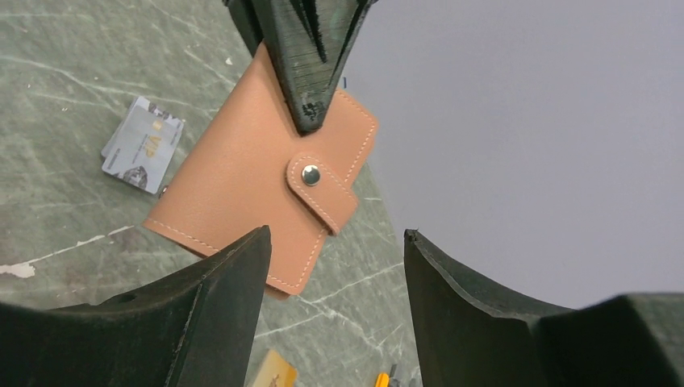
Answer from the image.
**Question:** Which is closer to the hand's fingertips, the card holder near (262,176) or the silver-grey credit card near (146,141)?
**Answer:** Should be the card holder.

